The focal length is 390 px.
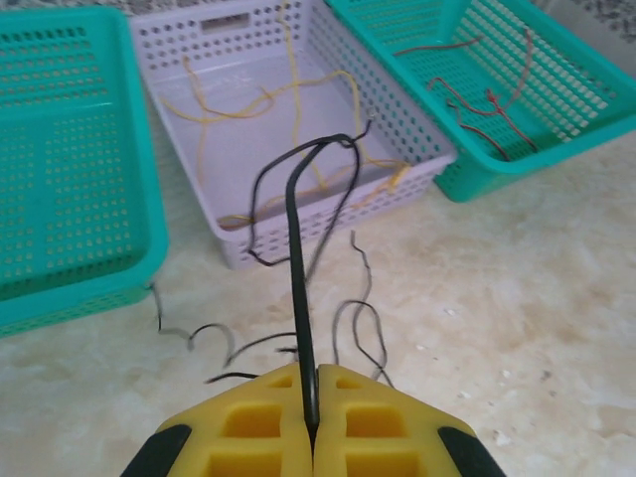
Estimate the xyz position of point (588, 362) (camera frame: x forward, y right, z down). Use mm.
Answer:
(372, 267, 116)

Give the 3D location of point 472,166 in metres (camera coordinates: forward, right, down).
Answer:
(0.384, 0.159, -0.074)

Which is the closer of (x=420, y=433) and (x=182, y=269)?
(x=420, y=433)

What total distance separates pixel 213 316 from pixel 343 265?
0.453 ft

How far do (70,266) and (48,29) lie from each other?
0.262 m

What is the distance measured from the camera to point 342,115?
1.687 ft

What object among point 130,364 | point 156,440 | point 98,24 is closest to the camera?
point 156,440

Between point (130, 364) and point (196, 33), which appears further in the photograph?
point (196, 33)

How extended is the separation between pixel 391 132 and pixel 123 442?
41.1cm

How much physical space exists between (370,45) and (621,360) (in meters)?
0.415

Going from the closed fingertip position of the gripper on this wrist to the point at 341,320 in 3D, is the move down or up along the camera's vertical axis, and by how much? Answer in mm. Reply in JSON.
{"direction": "down", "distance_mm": 41}

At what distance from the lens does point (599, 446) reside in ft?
1.093

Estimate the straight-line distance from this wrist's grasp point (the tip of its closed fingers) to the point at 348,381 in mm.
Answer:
15

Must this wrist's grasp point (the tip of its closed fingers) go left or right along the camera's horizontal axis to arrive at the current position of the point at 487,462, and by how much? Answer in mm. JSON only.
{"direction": "right", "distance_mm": 24}

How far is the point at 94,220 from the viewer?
401 millimetres

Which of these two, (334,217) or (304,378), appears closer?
(304,378)

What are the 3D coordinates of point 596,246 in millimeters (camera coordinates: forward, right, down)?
(447, 330, 6)

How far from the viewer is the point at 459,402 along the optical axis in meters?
0.342

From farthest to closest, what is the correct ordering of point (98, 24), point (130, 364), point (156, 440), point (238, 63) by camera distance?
point (238, 63)
point (98, 24)
point (130, 364)
point (156, 440)

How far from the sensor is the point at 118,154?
44.8 centimetres

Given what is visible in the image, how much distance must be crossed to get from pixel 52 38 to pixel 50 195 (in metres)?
0.174

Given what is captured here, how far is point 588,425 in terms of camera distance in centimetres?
34.1

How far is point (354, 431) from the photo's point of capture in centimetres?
7.3

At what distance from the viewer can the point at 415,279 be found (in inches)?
15.86

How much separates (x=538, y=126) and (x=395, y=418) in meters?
0.583

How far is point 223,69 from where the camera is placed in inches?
21.44

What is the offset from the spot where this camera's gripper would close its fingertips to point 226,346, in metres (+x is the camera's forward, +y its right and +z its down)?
(0.256, -0.077, 0.059)
